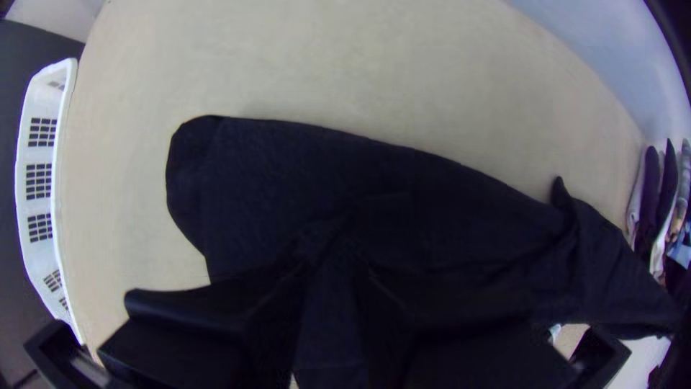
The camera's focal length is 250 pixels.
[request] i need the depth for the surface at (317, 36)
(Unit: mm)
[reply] 169 millimetres
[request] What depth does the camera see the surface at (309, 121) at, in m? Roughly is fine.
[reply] 0.18 metres
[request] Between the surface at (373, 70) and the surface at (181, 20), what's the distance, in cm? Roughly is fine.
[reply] 21 centimetres
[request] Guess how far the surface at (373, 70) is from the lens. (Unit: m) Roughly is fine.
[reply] 0.17 metres
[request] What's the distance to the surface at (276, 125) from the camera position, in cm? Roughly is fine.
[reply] 14 centimetres
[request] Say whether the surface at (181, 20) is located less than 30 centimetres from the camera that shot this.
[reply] yes
